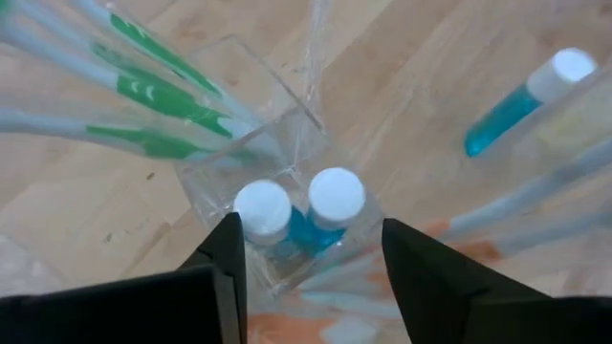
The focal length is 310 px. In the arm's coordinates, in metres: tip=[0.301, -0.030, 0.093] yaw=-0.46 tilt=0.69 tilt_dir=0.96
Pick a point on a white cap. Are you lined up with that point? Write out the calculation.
White cap: at (570, 66)
Going straight down, the gripper lands at: (320, 241)
Offset right in the image ~ 0.133 m
Offset up in the image ~ 0.092 m
Image right, in the arm's axes = (cos(yaw), sin(yaw)) = (cos(-0.46), sin(-0.46)) = (0.896, -0.444)
Image up, in the arm's axes = (-sin(yaw), cos(yaw)) = (0.444, 0.896)
Move = offset right * image right + offset up * image up = 0.133 * (0.896, -0.444) + 0.092 * (0.444, 0.896) = (0.160, 0.023) m
Target = tip + move = (0.301, -0.030) + (0.160, 0.023) = (0.461, -0.007) m
Length of the move = sqrt(0.160**2 + 0.023**2) = 0.162 m
Lined up (within 0.02 m)? 0.162 >= 0.02, so no
